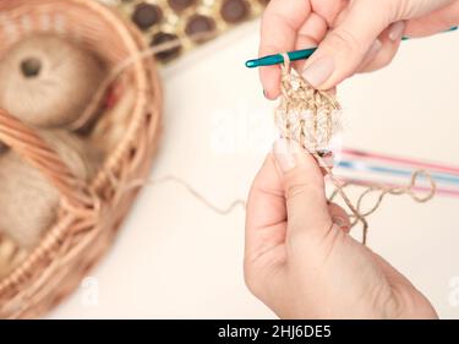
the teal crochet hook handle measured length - 140 mm
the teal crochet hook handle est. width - 6 mm
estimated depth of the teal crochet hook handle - 560 mm
